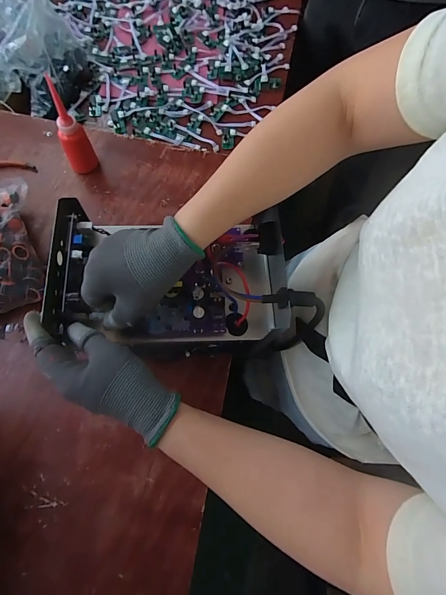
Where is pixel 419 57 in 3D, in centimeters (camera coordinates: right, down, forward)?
(12.8, -16.0, 21.8)

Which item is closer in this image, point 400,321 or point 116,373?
point 400,321

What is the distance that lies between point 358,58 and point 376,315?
21.0 cm

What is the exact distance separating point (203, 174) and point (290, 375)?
0.376 meters

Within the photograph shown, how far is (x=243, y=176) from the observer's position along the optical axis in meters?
0.279

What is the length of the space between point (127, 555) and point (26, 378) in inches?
10.38

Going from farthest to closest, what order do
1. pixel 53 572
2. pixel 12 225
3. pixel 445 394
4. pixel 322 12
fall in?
pixel 322 12 > pixel 12 225 > pixel 53 572 > pixel 445 394

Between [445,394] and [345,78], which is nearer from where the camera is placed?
[445,394]

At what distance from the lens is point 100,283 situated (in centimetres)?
28.4

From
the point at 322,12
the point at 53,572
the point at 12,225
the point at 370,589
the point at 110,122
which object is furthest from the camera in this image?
the point at 322,12

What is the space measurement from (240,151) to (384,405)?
0.228 m

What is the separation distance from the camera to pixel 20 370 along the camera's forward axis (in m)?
0.451

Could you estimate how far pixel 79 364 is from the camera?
270 mm

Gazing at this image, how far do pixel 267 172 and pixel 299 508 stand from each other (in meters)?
0.278

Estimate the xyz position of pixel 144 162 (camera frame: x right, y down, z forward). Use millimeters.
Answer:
(-148, -251, 574)

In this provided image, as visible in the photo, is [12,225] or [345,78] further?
[12,225]

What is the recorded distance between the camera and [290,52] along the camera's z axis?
80.8 cm

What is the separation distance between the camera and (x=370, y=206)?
80.7cm

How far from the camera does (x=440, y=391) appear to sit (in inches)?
7.64

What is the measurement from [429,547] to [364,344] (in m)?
0.124

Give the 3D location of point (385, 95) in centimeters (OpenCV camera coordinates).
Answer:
(12.3, -15.6, 25.1)

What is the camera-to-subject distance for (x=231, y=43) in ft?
2.567

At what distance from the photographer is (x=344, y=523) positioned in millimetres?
252
